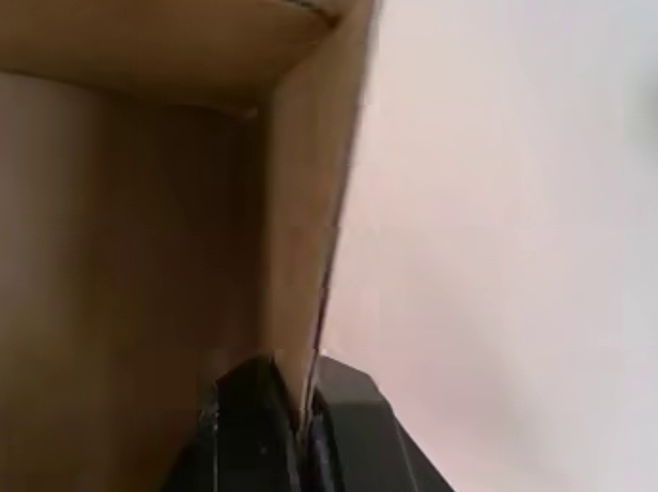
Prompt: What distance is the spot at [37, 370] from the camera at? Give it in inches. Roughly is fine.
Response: 4 inches

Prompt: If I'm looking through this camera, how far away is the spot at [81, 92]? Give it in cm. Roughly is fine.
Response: 10 centimeters

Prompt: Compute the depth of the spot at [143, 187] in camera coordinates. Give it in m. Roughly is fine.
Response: 0.10 meters

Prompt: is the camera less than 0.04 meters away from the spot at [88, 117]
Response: no

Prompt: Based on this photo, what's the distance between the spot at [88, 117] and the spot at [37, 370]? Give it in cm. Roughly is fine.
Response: 3 centimeters

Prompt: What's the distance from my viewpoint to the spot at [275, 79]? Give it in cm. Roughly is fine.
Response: 9 centimeters

